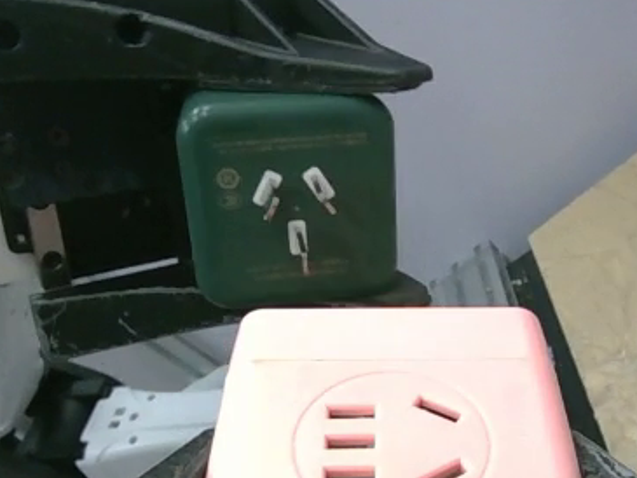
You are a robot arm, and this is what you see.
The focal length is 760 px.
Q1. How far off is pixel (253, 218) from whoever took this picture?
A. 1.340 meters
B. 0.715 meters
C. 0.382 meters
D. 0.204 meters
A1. D.

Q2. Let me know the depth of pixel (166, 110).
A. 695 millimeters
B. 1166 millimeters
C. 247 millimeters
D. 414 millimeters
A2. C.

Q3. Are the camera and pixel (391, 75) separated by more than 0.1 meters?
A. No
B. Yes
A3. B.

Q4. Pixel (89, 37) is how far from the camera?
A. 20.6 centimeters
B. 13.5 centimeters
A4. A.

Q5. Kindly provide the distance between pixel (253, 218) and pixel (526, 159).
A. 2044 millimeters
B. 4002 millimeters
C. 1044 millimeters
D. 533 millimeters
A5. D.

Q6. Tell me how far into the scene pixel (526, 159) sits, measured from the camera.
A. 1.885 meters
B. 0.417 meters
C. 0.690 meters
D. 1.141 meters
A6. C.

